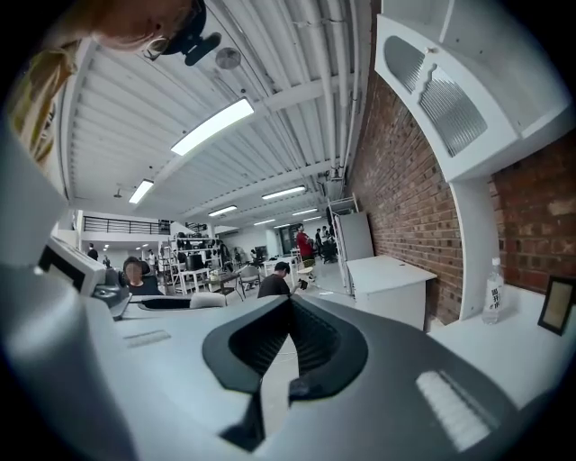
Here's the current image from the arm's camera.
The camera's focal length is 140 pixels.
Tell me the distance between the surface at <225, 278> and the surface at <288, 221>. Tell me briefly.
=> Roughly 2.58 meters in a straight line.
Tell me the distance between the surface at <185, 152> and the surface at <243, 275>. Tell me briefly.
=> Just about 2.58 meters.
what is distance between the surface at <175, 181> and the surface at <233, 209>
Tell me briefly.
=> Approximately 1.93 meters.
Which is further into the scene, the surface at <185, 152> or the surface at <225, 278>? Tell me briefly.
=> Farther: the surface at <225, 278>
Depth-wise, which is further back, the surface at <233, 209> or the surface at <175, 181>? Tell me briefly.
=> My answer is the surface at <233, 209>.
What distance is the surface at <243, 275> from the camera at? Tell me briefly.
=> Looks like 2.90 meters.
